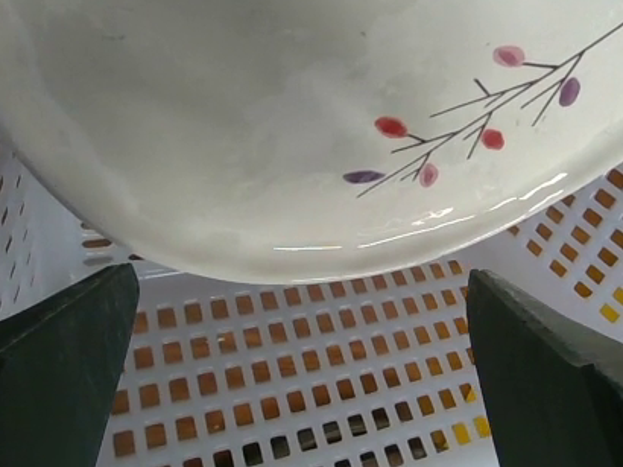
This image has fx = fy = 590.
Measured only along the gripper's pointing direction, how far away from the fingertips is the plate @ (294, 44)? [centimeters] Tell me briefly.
2.8 cm along the approach axis.
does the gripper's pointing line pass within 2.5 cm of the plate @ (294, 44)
No
